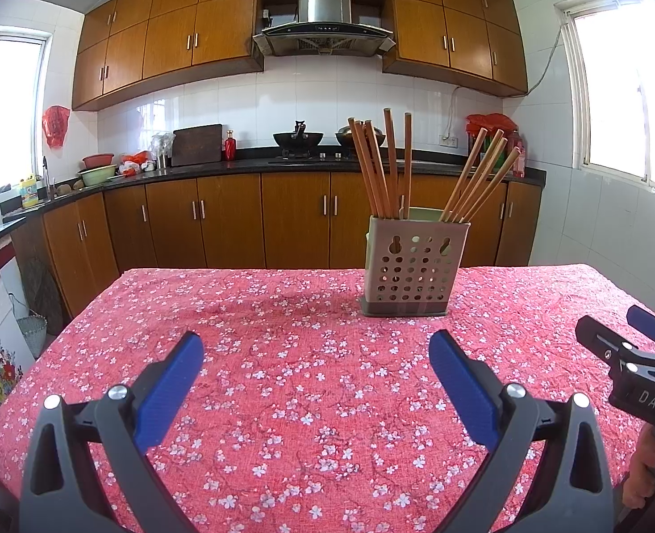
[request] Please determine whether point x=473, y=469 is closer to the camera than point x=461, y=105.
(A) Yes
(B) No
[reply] A
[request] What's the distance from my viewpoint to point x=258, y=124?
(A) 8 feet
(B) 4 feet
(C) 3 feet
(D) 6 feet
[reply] D
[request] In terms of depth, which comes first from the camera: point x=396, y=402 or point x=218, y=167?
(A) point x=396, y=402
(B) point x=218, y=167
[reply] A
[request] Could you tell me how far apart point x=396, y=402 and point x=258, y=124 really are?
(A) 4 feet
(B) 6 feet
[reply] B
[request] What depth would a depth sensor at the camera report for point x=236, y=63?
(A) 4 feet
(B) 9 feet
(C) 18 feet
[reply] A
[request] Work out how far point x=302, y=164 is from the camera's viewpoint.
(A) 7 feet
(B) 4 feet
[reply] B
